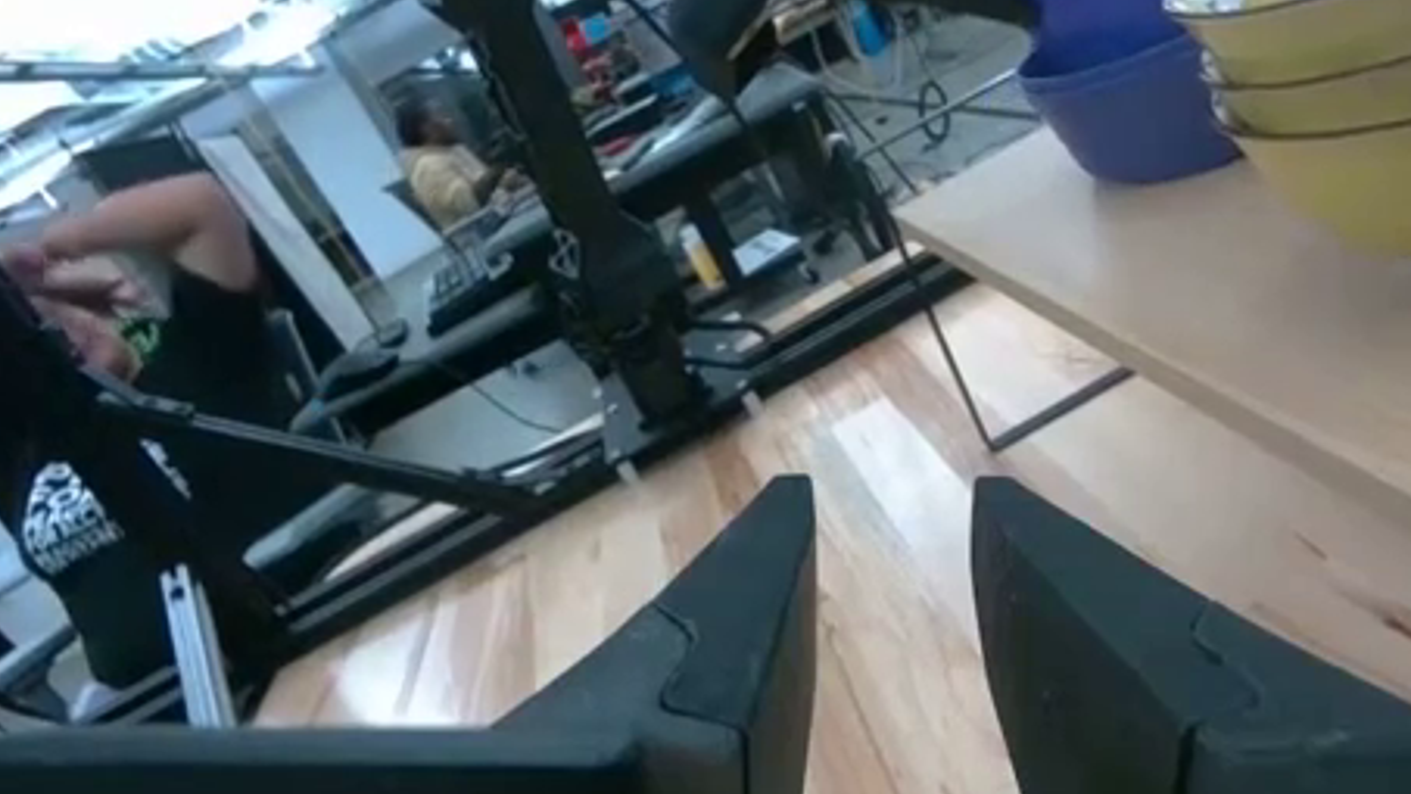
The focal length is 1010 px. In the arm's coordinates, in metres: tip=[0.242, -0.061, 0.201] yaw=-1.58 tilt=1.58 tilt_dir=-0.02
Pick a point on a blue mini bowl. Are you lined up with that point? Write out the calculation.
Blue mini bowl: at (1125, 110)
Going straight down, the gripper lands: below the image
Gap right in the image ≈ 0.100 m
Gap up in the image ≈ 0.257 m
Image right, in the arm's axes = (cos(yaw), sin(yaw)) = (cos(-1.58), sin(-1.58)) = (-0.009, -1.000)
Image up, in the arm's axes = (-sin(yaw), cos(yaw)) = (1.000, -0.009)
Move = gap right × image right + gap up × image up = 0.100 × (-0.009, -1.000) + 0.257 × (1.000, -0.009) = (0.256, -0.102) m
New position = tip + move = (0.242, -0.061) + (0.256, -0.102) = (0.498, -0.163) m
Distance to move = √(0.256² + (-0.102)²) = 0.276 m
Lined up (within 0.02 m)? 0.276 ≥ 0.02, so no
